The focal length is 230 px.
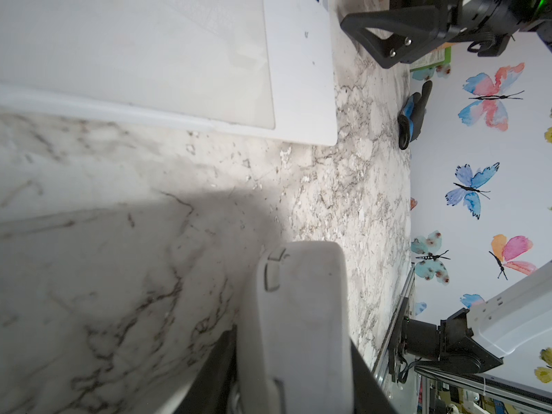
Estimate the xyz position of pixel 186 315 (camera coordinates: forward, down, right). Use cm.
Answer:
(9.3, 4.1, -3.6)

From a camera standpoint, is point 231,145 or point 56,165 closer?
point 56,165

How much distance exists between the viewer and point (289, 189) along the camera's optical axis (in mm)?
153

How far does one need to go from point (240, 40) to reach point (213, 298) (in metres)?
0.109

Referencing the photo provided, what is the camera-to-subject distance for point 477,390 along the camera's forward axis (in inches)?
23.89

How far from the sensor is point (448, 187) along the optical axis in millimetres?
652

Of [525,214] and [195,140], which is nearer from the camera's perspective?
[195,140]

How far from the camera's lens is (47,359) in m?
0.062

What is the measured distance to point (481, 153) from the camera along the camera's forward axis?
60.4 cm

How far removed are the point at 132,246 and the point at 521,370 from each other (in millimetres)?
941

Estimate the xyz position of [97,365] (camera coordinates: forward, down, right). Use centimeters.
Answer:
(7.0, 4.4, -5.3)

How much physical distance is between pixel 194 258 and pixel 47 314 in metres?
0.044

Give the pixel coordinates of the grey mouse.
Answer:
(299,304)

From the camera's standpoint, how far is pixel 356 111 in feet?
0.867

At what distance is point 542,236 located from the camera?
21.48 inches

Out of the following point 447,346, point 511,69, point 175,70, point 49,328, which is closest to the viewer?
point 49,328

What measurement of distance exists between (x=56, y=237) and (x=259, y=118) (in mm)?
86

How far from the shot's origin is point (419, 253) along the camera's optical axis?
70.9cm
